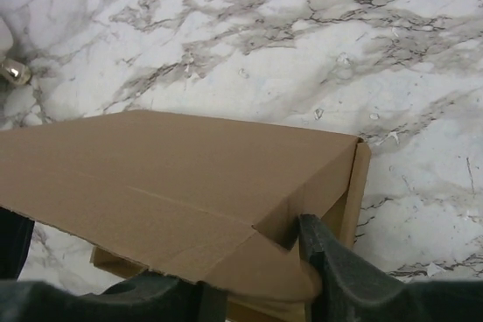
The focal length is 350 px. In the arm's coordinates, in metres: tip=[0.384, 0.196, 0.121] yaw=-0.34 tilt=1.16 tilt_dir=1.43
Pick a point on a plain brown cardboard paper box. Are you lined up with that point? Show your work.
Plain brown cardboard paper box: pixel (195, 199)
Where the gripper would land if lowered vertically: (265, 220)
Offset right in the image ~ -0.010 m
Offset up in the image ~ 0.005 m
Image right, in the arm's axes = (cos(yaw), sin(yaw)) = (cos(-0.34), sin(-0.34)) = (0.943, -0.333)
Image up, in the arm's axes = (-sin(yaw), cos(yaw)) = (0.333, 0.943)
Move = offset right * image right + offset up * image up = -0.010 * (0.943, -0.333) + 0.005 * (0.333, 0.943) = (-0.008, 0.008) m
Target = tip + move = (0.384, 0.196) + (-0.008, 0.008) = (0.376, 0.204) m
Length of the move = sqrt((-0.008)**2 + 0.008**2) = 0.011 m
Lined up (within 0.02 m)? 0.011 < 0.02, so yes
